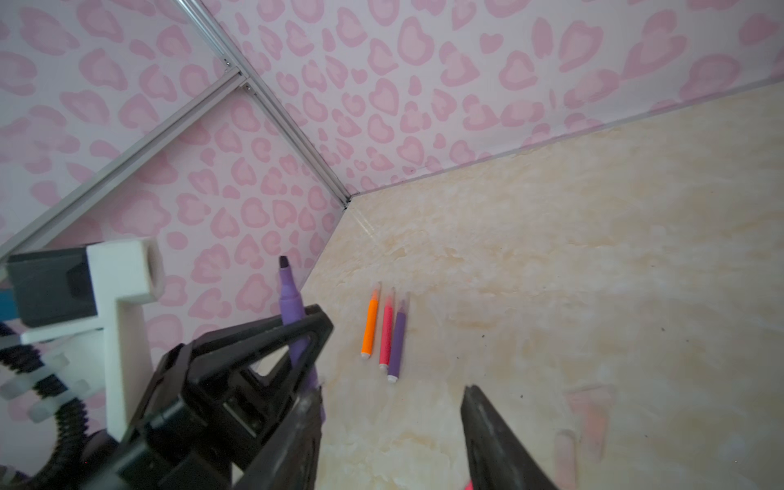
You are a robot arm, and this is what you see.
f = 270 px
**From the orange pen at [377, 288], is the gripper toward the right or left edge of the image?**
Right.

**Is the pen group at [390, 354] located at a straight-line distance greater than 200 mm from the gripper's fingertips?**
Yep.

